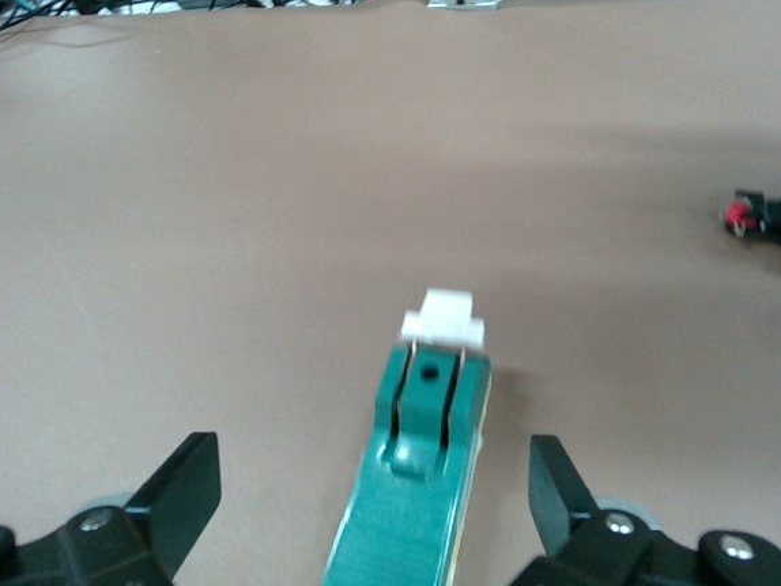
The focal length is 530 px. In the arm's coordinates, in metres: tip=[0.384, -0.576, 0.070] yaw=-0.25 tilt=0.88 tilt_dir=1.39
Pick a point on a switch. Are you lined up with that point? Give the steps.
Switch: at (417, 477)
Spot straight below the gripper: (394, 524)
Offset right in the image ≈ 0.009 m
Offset up in the image ≈ 0.018 m
Image right, in the arm's axes = (cos(yaw), sin(yaw)) = (cos(-0.25), sin(-0.25)) = (0.969, -0.247)
Image up, in the arm's axes = (-sin(yaw), cos(yaw)) = (0.247, 0.969)
Move = offset right × image right + offset up × image up = 0.009 × (0.969, -0.247) + 0.018 × (0.247, 0.969) = (0.013, 0.015) m
Goal = tip + move = (0.384, -0.576) + (0.013, 0.015) = (0.397, -0.561) m
Distance to move = √(0.013² + 0.015²) = 0.01985 m
Lined up (within 0.02 m)? 0.01985 < 0.02, so yes
